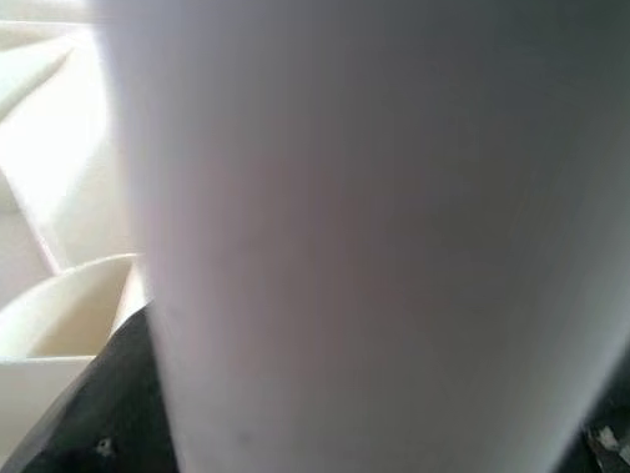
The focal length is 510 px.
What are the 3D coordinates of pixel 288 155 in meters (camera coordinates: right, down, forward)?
(-0.003, -0.011, 0.067)

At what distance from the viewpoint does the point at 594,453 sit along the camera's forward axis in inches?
2.38

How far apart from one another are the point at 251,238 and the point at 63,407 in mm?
30

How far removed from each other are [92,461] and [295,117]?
0.047 meters

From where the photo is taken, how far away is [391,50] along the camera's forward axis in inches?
2.50

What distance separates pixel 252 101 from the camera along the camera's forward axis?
73 mm

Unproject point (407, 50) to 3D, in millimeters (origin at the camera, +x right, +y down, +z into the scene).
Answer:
(12, -23, 63)

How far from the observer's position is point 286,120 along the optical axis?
0.224ft

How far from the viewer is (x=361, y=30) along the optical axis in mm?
64

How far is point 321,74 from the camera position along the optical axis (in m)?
0.066

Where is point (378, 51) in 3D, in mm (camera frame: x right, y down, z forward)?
(8, -23, 64)

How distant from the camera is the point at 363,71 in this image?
0.064 meters

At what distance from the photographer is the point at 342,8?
0.065m

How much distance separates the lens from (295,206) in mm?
65
